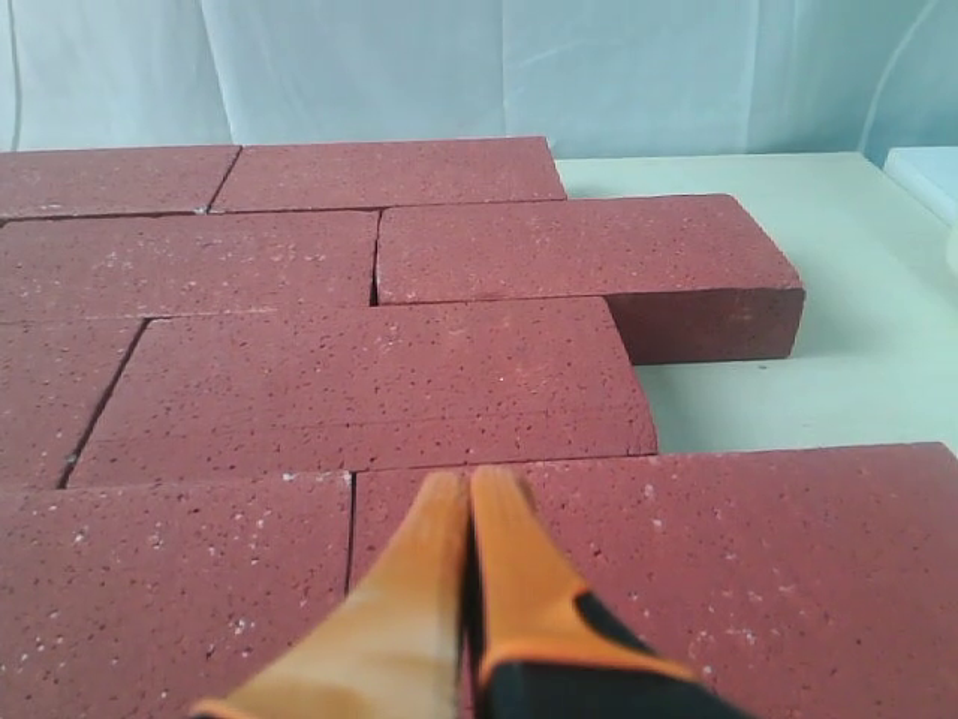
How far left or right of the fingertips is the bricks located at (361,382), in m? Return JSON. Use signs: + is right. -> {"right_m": -0.050}
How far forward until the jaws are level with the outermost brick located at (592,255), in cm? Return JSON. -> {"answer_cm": 31.3}
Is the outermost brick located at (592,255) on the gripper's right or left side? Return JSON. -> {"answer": "right"}
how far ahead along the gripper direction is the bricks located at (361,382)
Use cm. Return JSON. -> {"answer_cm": 20.5}
